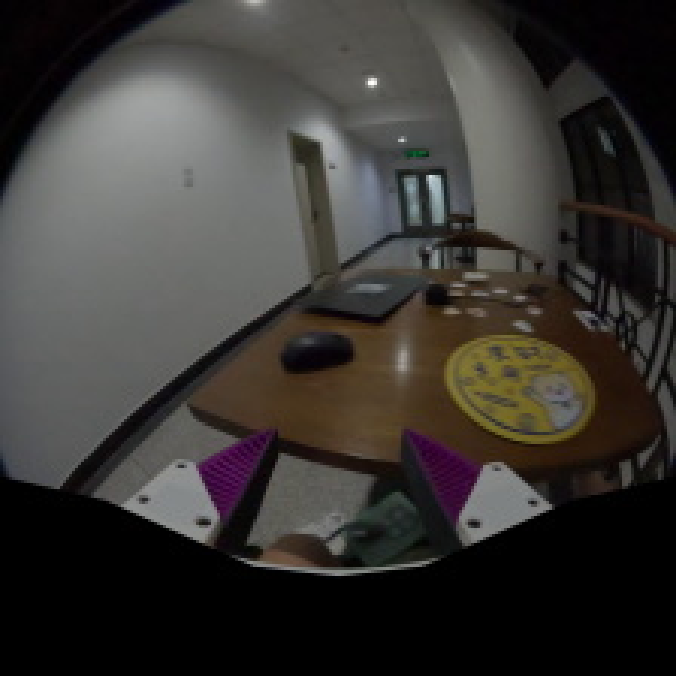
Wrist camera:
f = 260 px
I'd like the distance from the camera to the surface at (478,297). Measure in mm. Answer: around 501 mm
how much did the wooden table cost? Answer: Can't tell from the photo.
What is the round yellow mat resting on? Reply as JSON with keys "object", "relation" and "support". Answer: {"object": "round yellow mat", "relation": "on", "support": "wooden table"}
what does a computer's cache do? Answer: It keeps frequently used data close at hand so it can be accessed faster.
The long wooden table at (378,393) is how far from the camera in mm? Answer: around 289 mm
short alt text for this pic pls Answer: Gripper facing a table in a hallway
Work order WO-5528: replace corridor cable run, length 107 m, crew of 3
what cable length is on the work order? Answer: 107 m
